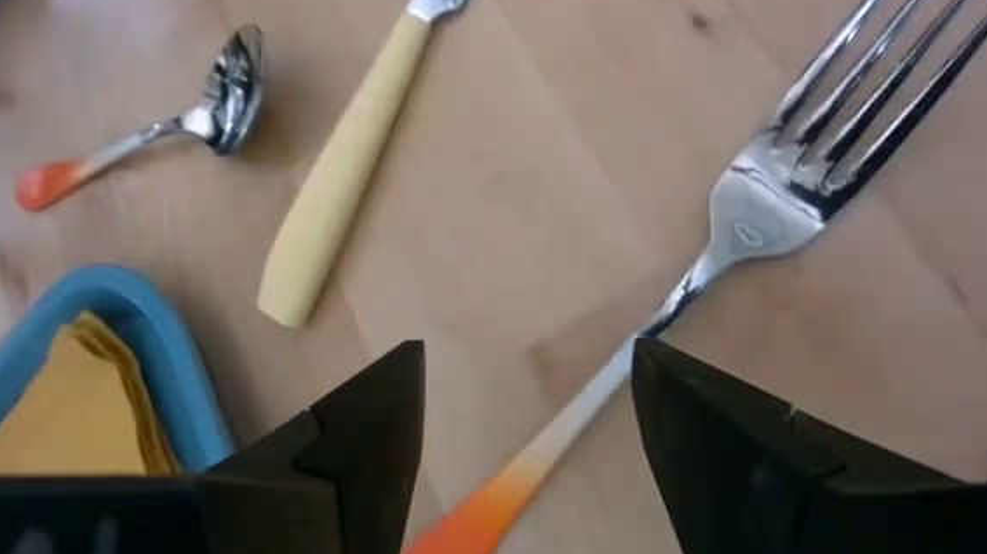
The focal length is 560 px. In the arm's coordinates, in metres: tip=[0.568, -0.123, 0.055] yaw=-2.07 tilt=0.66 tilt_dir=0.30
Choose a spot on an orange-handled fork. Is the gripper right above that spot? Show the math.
Orange-handled fork: at (731, 244)
Where the gripper would land: (592, 348)
Offset right in the picture: about 0.034 m
Offset up in the picture: about 0.025 m
Picture right, in the arm's axes = (cos(yaw), sin(yaw)) = (cos(-2.07), sin(-2.07)) = (-0.479, -0.878)
Picture up, in the arm's axes = (-sin(yaw), cos(yaw)) = (0.878, -0.479)
Move = offset right * picture right + offset up * picture up = 0.034 * (-0.479, -0.878) + 0.025 * (0.878, -0.479) = (0.006, -0.042) m
Goal = tip + move = (0.568, -0.123) + (0.006, -0.042) = (0.574, -0.165) m
Distance to move = sqrt(0.006^2 + (-0.042)^2) = 0.042 m
Lined up (within 0.02 m)? 0.042 >= 0.02, so no
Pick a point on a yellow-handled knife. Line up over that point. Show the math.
Yellow-handled knife: at (350, 176)
Where the gripper would land: (592, 348)
Offset right in the picture: about -0.075 m
Offset up in the picture: about 0.052 m
Picture right, in the arm's axes = (cos(yaw), sin(yaw)) = (cos(-2.07), sin(-2.07)) = (-0.479, -0.878)
Picture up, in the arm's axes = (-sin(yaw), cos(yaw)) = (0.878, -0.479)
Move = offset right * picture right + offset up * picture up = -0.075 * (-0.479, -0.878) + 0.052 * (0.878, -0.479) = (0.082, 0.041) m
Goal = tip + move = (0.568, -0.123) + (0.082, 0.041) = (0.650, -0.082) m
Distance to move = sqrt(0.082^2 + 0.041^2) = 0.092 m
Lined up already (within 0.02 m)? 0.092 >= 0.02, so no
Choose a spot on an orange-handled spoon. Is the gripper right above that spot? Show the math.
Orange-handled spoon: at (232, 98)
Where the gripper would land: (592, 348)
Offset right in the picture: about -0.119 m
Offset up in the picture: about 0.082 m
Picture right, in the arm's axes = (cos(yaw), sin(yaw)) = (cos(-2.07), sin(-2.07)) = (-0.479, -0.878)
Picture up, in the arm's axes = (-sin(yaw), cos(yaw)) = (0.878, -0.479)
Move = offset right * picture right + offset up * picture up = -0.119 * (-0.479, -0.878) + 0.082 * (0.878, -0.479) = (0.129, 0.065) m
Goal = tip + move = (0.568, -0.123) + (0.129, 0.065) = (0.697, -0.058) m
Distance to move = sqrt(0.129^2 + 0.065^2) = 0.144 m
Lined up (within 0.02 m)? 0.144 >= 0.02, so no
